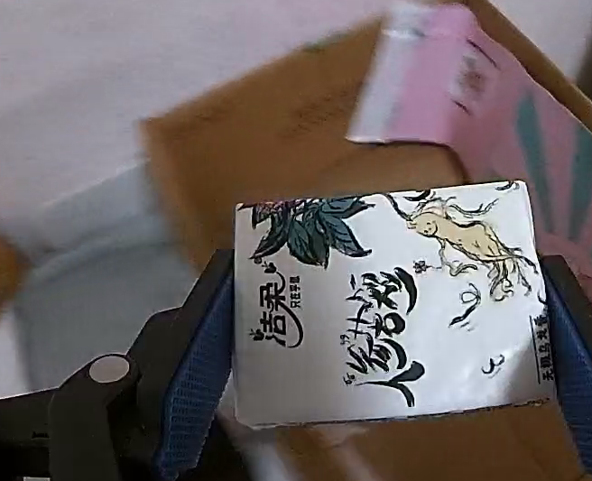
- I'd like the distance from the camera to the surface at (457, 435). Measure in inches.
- 9.7 in from the camera.
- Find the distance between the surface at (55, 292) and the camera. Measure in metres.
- The surface at (55, 292) sits about 0.301 m away.
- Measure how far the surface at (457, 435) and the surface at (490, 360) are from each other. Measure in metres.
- Somewhere around 0.164 m.
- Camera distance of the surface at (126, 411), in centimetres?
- I'd estimate 8.0 cm.
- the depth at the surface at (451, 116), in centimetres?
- 27.3 cm, roughly.
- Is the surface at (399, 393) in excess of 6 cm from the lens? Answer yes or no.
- Yes
